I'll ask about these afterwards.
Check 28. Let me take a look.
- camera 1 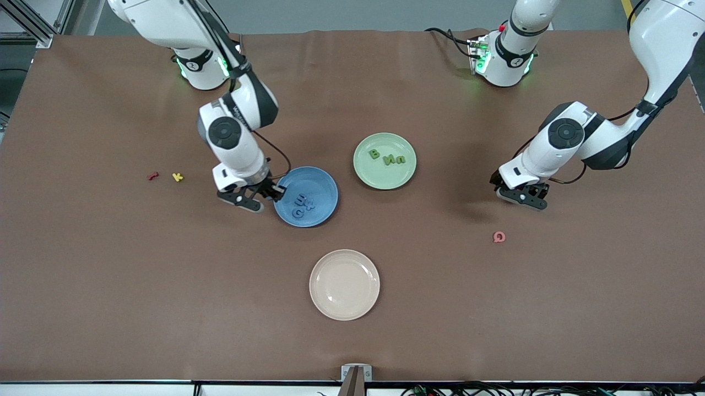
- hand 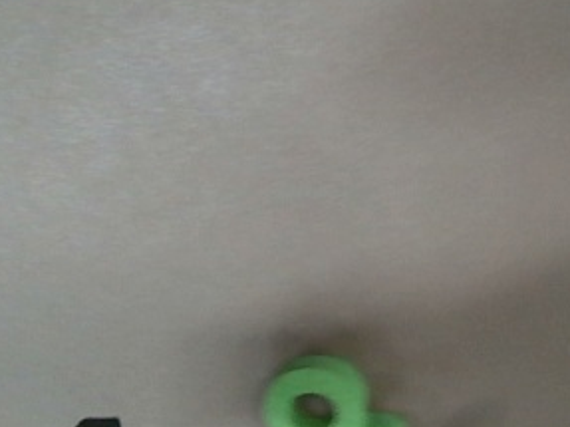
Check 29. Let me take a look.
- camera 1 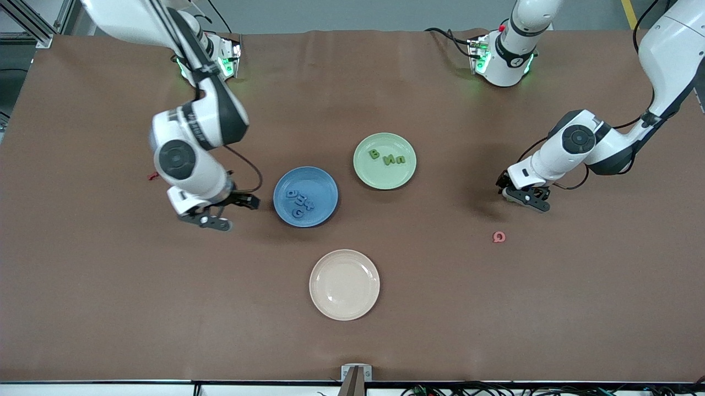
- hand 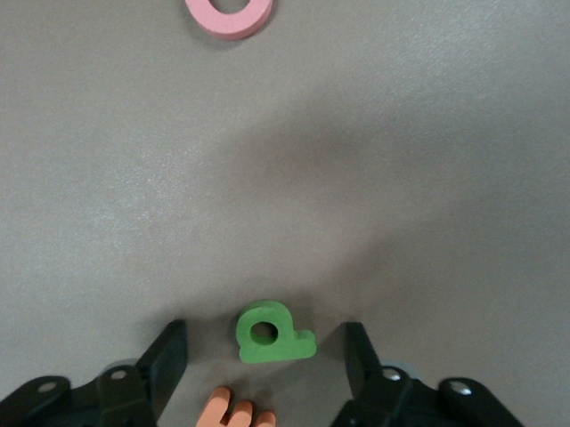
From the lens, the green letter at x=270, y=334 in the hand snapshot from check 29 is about 14.9 cm away.
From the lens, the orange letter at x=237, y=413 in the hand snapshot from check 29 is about 14.7 cm away.
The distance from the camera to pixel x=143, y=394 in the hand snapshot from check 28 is 20.5 cm.
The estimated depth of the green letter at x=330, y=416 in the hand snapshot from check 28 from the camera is 19.3 cm.
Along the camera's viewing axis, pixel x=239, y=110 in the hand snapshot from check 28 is 18.4 cm out.
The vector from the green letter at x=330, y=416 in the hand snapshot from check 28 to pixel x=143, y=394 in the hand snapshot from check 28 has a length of 4.8 cm.
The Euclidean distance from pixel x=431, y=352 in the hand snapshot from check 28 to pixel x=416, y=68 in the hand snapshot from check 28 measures 6.8 cm.
